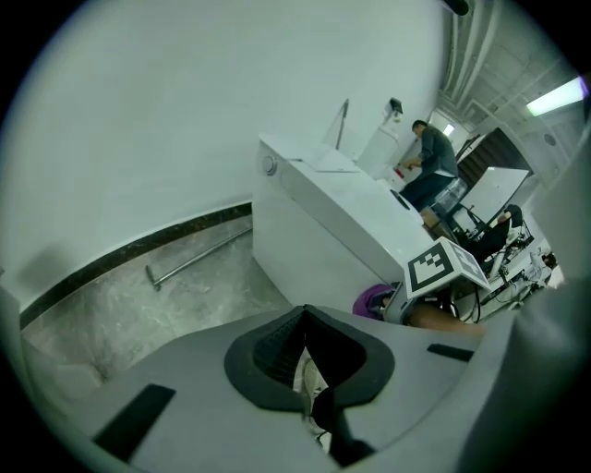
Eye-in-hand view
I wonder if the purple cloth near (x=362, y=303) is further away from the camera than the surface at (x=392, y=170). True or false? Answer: false
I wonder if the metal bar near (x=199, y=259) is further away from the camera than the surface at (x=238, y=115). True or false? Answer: true
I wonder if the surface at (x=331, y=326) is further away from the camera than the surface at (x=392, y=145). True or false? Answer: false
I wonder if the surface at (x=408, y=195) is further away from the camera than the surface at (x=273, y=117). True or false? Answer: true
